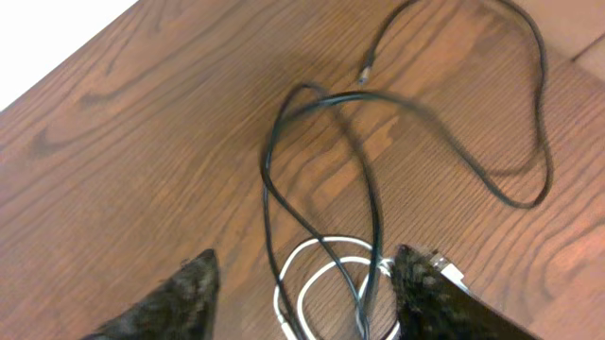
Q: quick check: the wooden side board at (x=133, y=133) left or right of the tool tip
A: left
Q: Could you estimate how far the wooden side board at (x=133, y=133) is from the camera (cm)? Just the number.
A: 33.8
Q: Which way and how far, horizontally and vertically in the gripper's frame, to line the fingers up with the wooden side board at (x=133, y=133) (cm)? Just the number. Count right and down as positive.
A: [-18.5, 3.4]
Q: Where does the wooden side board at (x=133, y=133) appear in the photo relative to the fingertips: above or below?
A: above
